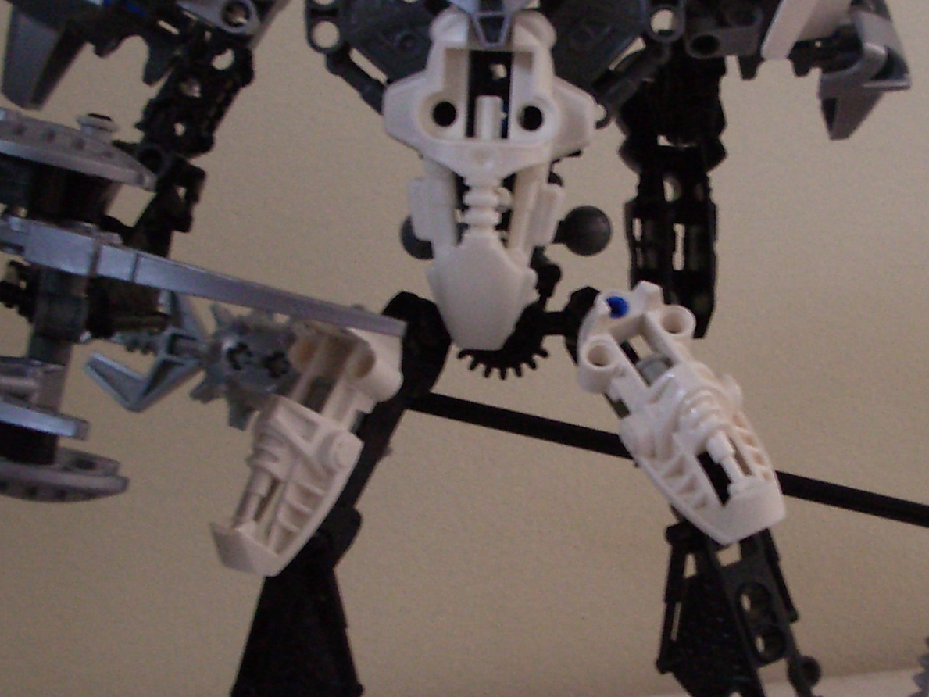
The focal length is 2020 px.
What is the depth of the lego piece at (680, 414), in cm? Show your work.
Edges: (600, 293), (755, 533)
Actual size ≈ 5.1 cm
Size in the image = sqrt((755 - 600)^2 + (533 - 293)^2) = 286 px
Depth = focal length * actual size / size in the image = 2020 * 5.1 / 286 = 36.0 cm
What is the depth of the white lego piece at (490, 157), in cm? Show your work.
Edges: (449, 6), (531, 304)
Actual size ≈ 5.6 cm
Size in the image = sqrt((531 - 449)^2 + (304 - 6)^2) = 309 px
Depth = focal length * actual size / size in the image = 2020 * 5.6 / 309 = 36.6 cm
